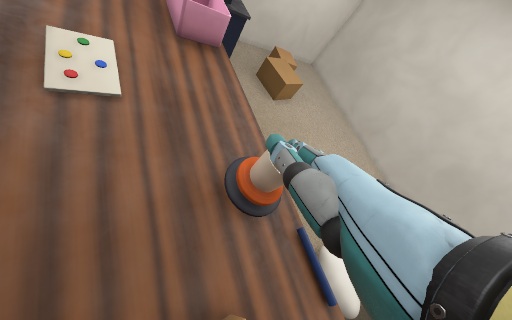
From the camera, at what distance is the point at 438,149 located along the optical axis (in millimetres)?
1910

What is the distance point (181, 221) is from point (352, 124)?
2753 mm

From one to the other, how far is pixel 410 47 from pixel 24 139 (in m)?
2.867

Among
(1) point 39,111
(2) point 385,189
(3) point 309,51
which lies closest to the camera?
(2) point 385,189

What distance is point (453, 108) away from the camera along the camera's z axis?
70.88 inches

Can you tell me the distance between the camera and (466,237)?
63mm

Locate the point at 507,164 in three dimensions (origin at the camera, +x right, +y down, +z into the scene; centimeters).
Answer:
(209.9, 3.8, 158.2)

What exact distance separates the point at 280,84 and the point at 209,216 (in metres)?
1.764

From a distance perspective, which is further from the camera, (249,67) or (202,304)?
(249,67)

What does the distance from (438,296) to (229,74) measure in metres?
0.549

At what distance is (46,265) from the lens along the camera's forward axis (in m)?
0.194

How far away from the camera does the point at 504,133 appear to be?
1.580 metres

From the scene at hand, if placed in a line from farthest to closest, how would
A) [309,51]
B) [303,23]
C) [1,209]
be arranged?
1. [309,51]
2. [303,23]
3. [1,209]

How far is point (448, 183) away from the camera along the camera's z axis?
1.875m

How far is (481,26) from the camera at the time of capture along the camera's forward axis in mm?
1624

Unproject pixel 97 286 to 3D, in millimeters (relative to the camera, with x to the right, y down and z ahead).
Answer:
(-171, 136, 204)

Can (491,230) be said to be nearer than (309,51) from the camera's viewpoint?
Yes

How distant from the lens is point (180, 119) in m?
0.363

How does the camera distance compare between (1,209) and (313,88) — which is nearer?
(1,209)

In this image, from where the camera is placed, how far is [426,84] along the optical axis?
193.7 centimetres

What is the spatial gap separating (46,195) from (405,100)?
274.4 centimetres

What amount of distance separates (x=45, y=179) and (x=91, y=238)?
91 millimetres

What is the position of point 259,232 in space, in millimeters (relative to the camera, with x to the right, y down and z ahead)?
(6, 126, 329)
